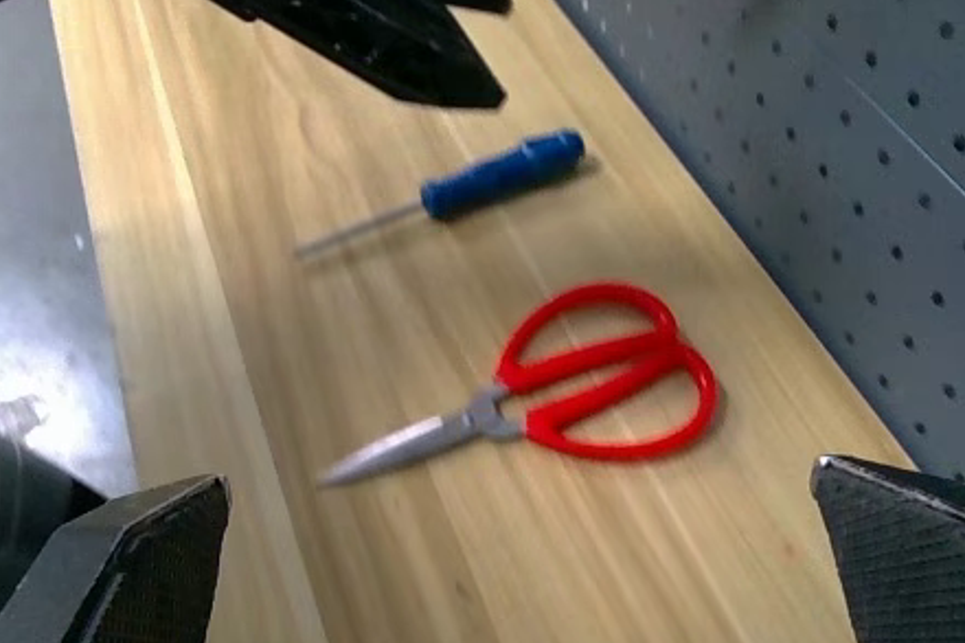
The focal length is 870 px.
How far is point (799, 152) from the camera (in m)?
0.37
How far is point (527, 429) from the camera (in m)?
0.35
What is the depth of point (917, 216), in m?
0.32
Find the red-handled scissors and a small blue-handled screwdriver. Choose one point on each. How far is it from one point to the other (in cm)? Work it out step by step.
Red-handled scissors: pixel (654, 354), depth: about 36.5 cm
Small blue-handled screwdriver: pixel (551, 156), depth: about 42.8 cm
Gap across the image: about 11.0 cm
Depth gap = 42.8 - 36.5 = 6.3 cm
Distance = sqrt(gap across the image^2 + depth gap^2) = sqrt(11.0^2 + 6.3^2) = 12.7 cm
